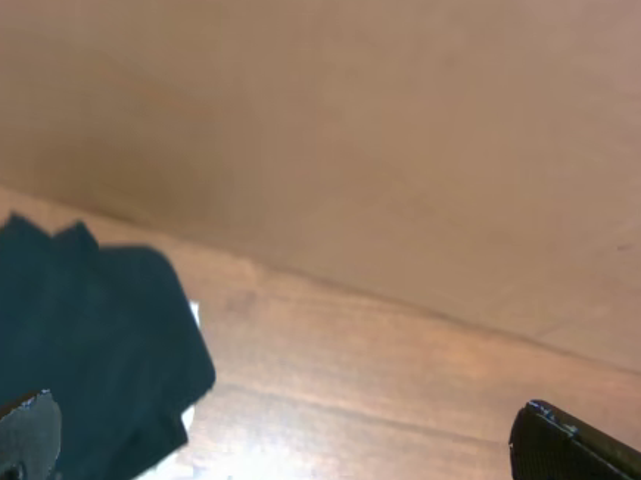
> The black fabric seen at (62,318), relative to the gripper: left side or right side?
Left!
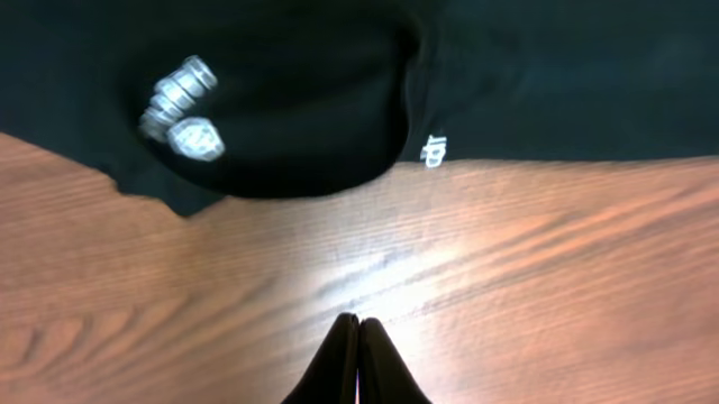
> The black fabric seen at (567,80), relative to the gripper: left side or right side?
Right!
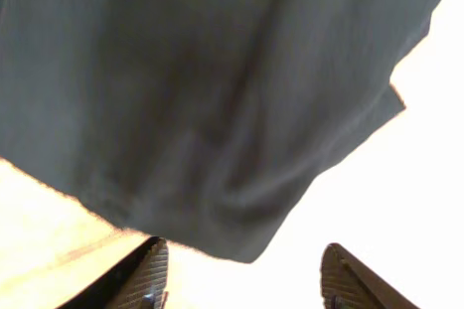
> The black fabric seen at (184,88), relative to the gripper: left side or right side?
Left!
